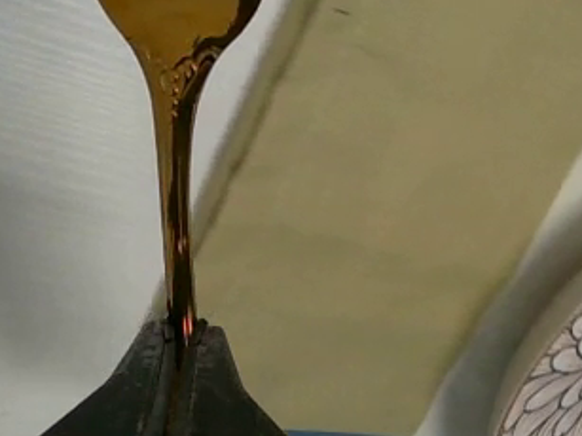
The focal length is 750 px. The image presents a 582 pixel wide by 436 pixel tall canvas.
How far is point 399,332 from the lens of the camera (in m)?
0.309

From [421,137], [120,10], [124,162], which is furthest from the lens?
[421,137]

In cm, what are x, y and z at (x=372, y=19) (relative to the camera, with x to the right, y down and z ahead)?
(2.4, -6.0, 23.5)

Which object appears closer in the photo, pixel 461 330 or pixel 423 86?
pixel 423 86

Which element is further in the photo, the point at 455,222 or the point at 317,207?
the point at 455,222

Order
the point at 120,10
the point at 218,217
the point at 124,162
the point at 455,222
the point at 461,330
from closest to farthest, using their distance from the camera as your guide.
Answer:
the point at 120,10 < the point at 124,162 < the point at 218,217 < the point at 455,222 < the point at 461,330

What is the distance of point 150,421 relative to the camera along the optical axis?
90 mm

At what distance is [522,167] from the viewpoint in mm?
294

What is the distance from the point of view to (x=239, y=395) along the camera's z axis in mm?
102

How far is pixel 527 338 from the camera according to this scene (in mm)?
317

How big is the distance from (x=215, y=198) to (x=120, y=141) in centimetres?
3.8

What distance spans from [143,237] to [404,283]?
0.111m

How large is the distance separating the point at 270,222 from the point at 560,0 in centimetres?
12.3

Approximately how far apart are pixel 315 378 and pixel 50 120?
154 mm

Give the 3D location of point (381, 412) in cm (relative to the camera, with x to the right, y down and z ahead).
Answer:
(4.0, 8.6, 33.1)

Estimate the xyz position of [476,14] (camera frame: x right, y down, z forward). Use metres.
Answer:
(0.059, -0.065, 0.251)

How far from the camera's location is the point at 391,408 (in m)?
0.332

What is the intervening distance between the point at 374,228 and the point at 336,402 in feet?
0.274

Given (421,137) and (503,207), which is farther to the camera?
(503,207)

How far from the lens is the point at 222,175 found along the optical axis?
0.238 metres

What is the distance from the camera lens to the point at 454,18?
0.812 ft

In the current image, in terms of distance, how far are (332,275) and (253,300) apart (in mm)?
32

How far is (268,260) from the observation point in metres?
0.262
